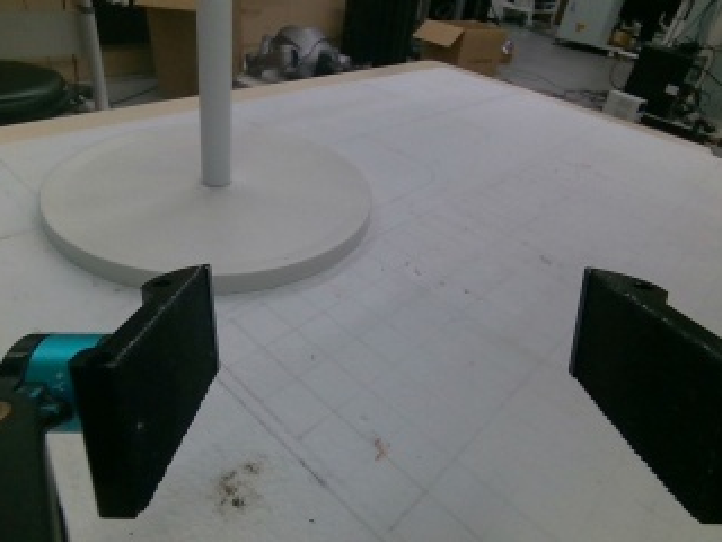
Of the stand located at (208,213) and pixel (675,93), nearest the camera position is the stand located at (208,213).
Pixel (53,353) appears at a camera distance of 7 centimetres.
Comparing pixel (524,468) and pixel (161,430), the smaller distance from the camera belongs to pixel (161,430).
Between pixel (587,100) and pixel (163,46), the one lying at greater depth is pixel (587,100).
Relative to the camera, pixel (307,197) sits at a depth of 33 centimetres.
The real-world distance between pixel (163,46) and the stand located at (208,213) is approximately 245 centimetres.
